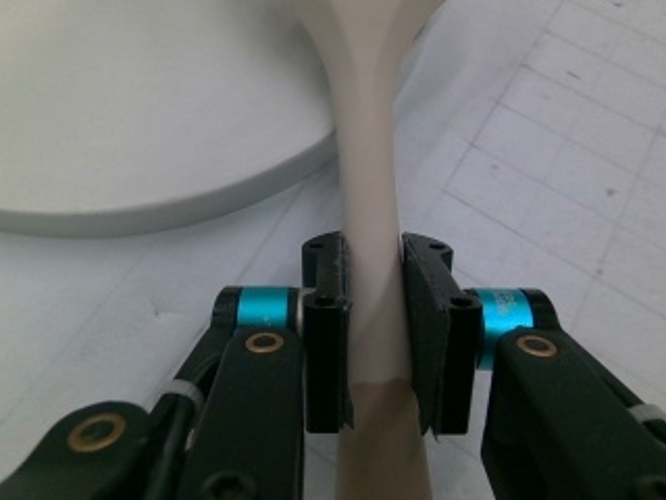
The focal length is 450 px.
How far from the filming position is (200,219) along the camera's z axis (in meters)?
0.123

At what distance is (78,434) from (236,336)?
2.4cm

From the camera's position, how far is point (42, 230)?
0.117 meters

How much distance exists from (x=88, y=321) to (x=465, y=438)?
0.308 ft

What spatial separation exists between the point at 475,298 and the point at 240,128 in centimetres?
8.1

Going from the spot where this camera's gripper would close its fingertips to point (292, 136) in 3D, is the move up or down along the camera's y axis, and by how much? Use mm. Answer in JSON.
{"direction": "up", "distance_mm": 38}

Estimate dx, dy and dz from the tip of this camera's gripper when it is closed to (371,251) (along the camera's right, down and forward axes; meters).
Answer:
(-0.001, -0.007, -0.026)

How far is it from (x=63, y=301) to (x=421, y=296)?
91 mm

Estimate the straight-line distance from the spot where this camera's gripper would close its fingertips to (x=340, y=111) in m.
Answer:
0.041

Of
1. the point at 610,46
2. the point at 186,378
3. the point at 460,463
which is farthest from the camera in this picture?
the point at 610,46

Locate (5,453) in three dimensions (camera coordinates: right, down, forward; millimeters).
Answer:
(-74, 46, 100)

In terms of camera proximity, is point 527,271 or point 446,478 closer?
point 446,478

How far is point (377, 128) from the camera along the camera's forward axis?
9.9cm

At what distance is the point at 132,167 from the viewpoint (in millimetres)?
116

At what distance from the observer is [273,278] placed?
0.119 m

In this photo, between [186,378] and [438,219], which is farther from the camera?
[438,219]

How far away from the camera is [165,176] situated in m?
0.116

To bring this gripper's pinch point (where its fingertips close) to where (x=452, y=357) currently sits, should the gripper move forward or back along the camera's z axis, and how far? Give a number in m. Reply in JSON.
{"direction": "back", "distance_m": 0.042}

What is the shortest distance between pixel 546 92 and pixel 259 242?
0.347ft

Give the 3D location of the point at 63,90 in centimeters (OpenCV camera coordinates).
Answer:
(-7.5, -4.4, 12.5)

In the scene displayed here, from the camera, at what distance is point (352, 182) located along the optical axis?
0.094 metres

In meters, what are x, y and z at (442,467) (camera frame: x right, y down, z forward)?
(0.025, 0.050, 0.103)

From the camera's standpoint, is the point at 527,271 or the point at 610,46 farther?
the point at 610,46

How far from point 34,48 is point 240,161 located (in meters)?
0.072

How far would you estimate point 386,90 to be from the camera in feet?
0.341

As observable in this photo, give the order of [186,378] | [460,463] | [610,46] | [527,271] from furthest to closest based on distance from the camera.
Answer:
[610,46] > [527,271] > [460,463] > [186,378]

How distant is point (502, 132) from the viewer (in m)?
0.141
